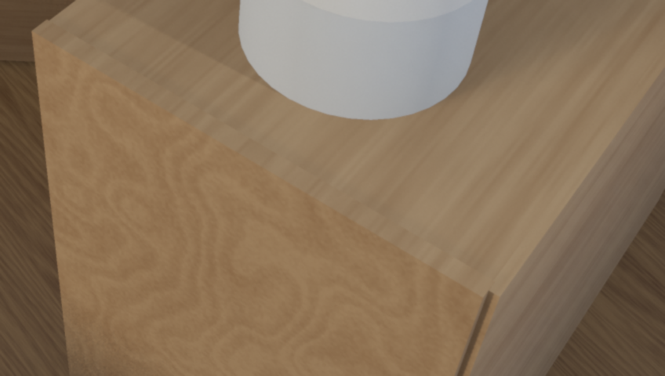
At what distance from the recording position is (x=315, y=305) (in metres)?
0.376

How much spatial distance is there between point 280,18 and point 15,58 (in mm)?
482

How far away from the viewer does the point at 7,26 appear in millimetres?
763

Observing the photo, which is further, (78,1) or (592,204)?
(592,204)

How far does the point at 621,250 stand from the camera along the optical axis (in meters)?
0.702

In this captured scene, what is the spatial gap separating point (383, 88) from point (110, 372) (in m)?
0.212

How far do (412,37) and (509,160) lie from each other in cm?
5.0

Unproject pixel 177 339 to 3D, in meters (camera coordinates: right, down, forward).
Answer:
(-0.058, 0.056, 0.446)

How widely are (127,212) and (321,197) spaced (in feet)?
0.310

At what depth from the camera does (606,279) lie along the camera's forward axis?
0.720 meters

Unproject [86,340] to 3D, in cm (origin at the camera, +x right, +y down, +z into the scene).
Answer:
(-10.1, 6.3, 49.4)

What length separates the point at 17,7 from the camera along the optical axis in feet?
2.465

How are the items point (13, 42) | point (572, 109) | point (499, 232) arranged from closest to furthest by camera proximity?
point (499, 232) < point (572, 109) < point (13, 42)

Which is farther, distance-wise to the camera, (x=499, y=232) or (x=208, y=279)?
(x=208, y=279)

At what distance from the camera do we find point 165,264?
0.415 metres

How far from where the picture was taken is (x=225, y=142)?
350 mm

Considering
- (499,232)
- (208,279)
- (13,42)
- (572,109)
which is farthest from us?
(13,42)

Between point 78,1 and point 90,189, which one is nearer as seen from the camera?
point 78,1

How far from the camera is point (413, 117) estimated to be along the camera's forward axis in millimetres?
366

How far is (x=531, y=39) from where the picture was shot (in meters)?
0.394

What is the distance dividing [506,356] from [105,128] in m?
0.163

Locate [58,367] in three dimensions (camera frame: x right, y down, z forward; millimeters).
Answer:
(-149, 98, 649)

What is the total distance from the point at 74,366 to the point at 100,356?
2.9 cm
